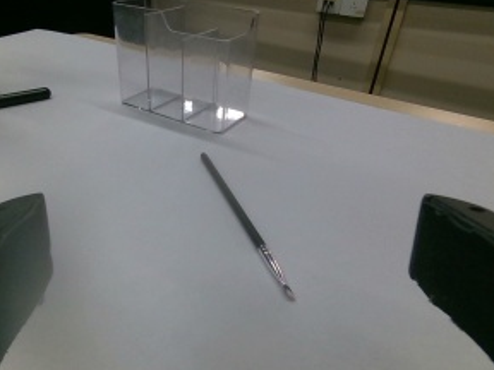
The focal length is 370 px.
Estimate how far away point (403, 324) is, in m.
0.180
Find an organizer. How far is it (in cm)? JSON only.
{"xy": [186, 40], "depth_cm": 31.3}
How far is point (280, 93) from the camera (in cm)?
43.3
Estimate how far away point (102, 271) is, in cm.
20.4
